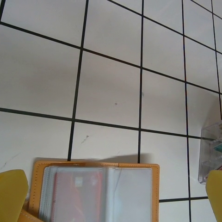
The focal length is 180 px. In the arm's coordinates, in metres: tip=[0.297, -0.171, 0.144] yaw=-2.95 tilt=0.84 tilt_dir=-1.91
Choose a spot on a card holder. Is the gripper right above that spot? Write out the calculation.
Card holder: at (96, 189)
Spot straight below the gripper: (59, 166)
Offset right in the picture ≈ 0.045 m
Offset up in the picture ≈ -0.027 m
Picture right, in the arm's axes = (cos(yaw), sin(yaw)) = (cos(-2.95), sin(-2.95)) = (-0.982, -0.190)
Picture up, in the arm's axes = (-sin(yaw), cos(yaw)) = (0.190, -0.982)
Move = offset right × picture right + offset up × picture up = 0.045 × (-0.982, -0.190) + (-0.027) × (0.190, -0.982) = (-0.049, 0.018) m
New position = tip + move = (0.297, -0.171) + (-0.049, 0.018) = (0.248, -0.153) m
Length of the move = √((-0.049)² + 0.018²) = 0.052 m
Lined up (within 0.02 m)? 0.052 ≥ 0.02, so no
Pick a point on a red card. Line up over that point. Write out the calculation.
Red card: at (78, 194)
Spot straight below the gripper: (59, 166)
Offset right in the picture ≈ 0.023 m
Offset up in the picture ≈ -0.030 m
Picture right, in the arm's axes = (cos(yaw), sin(yaw)) = (cos(-2.95), sin(-2.95)) = (-0.982, -0.190)
Picture up, in the arm's axes = (-sin(yaw), cos(yaw)) = (0.190, -0.982)
Move = offset right × picture right + offset up × picture up = 0.023 × (-0.982, -0.190) + (-0.030) × (0.190, -0.982) = (-0.028, 0.025) m
New position = tip + move = (0.297, -0.171) + (-0.028, 0.025) = (0.269, -0.146) m
Length of the move = √((-0.028)² + 0.025²) = 0.038 m
Lined up already (within 0.02 m)? 0.038 ≥ 0.02, so no
